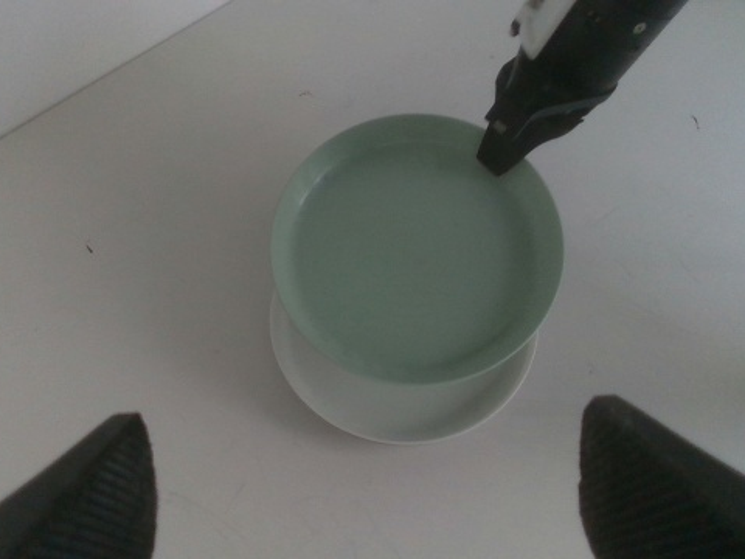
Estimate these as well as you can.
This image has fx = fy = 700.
Quick check: fingertips to the pale mint green bowl at (415, 247), along the approach axis, how far?
[A] 1144 mm [B] 2118 mm [C] 618 mm [D] 334 mm
D
How much left-right adjustment before the fingers are lined up with the pale mint green bowl at (415, 247)?
[A] 40 mm left [B] 40 mm right
B
How far do the fingertips need to slide left or right to match up with the white bowl at (317, 387)?
[A] 25 mm left [B] 25 mm right
A
find the forward offset of the white bowl at (317, 387) from the fingertips along the approach axis
[A] 210 mm [B] 327 mm
B
